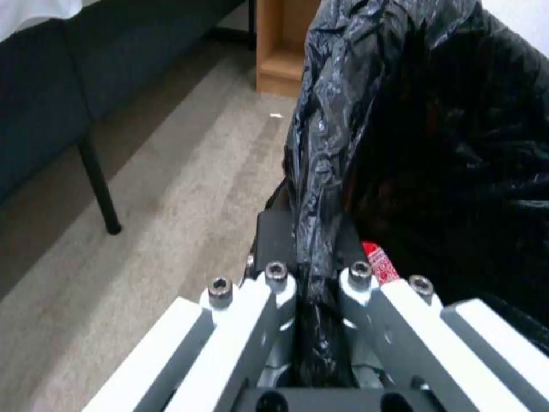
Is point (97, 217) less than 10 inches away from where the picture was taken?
no
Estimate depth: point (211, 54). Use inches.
Point (211, 54) sits about 49.7 inches away.
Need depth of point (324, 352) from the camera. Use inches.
Its depth is about 3.6 inches.
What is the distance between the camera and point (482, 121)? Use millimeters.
That's 171 millimeters.
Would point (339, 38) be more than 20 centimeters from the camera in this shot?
no
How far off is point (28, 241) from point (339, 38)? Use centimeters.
Looks like 70.9 centimeters.
